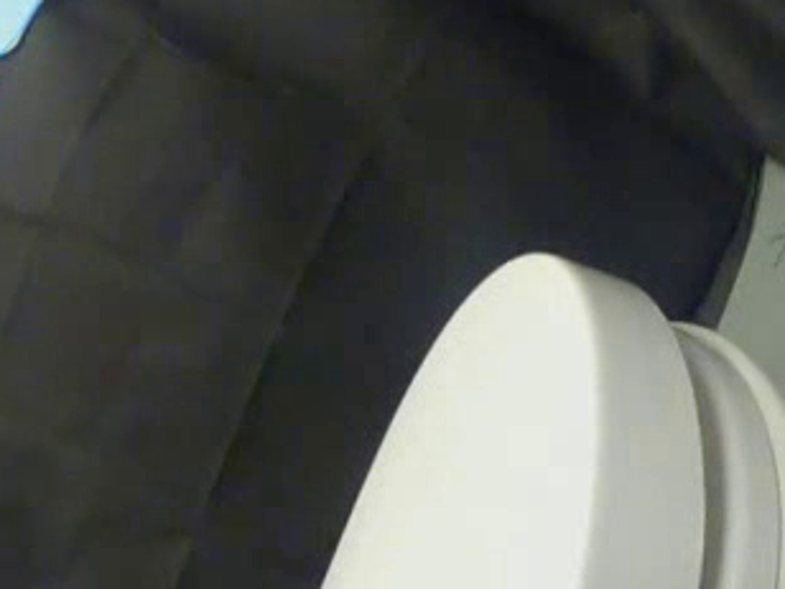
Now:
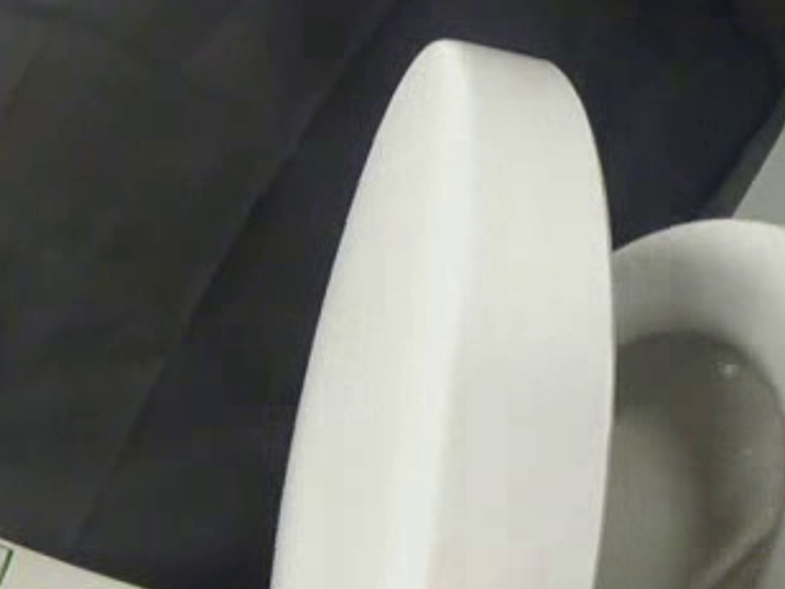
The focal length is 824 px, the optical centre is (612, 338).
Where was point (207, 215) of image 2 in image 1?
[212, 396]
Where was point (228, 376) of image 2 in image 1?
[256, 547]
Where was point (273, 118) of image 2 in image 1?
[258, 298]
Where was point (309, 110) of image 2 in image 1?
[291, 288]
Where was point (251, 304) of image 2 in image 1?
[267, 477]
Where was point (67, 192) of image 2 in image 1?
[76, 384]
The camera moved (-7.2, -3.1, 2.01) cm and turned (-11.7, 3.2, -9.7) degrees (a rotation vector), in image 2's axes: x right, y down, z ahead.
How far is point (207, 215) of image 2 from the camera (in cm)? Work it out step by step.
In image 1: (212, 396)
Lens distortion: too large to triangulate
Estimated depth ≈ 102.5 cm
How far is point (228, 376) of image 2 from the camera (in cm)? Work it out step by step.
In image 1: (256, 547)
Lens distortion: too large to triangulate
Estimated depth ≈ 111.6 cm
